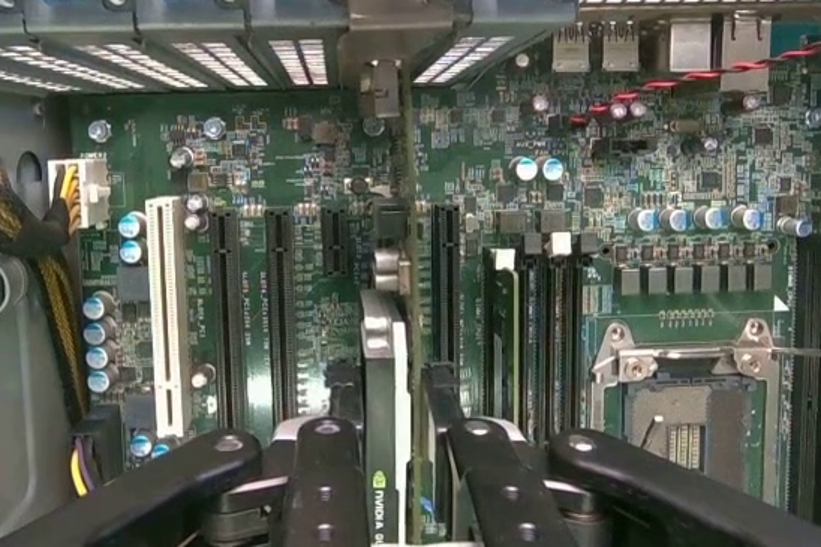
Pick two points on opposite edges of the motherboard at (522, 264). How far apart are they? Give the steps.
Physical span ≈ 27.6 cm
Endpoints: (80, 238), (795, 281)
Span in the image = √((795 - 80)² + (281 - 238)²) = 716 px
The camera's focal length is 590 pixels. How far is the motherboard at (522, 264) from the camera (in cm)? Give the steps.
Depth = focal length × physical span / span in the image = 590 × 27.6 / 716 = 22.7 cm
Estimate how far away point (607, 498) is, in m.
0.092
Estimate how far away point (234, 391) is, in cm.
22.2
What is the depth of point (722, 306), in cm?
22.9
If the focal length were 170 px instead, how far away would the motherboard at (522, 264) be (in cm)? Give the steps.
Depth = focal length × physical span / span in the image = 170 × 27.6 / 716 = 6.6 cm
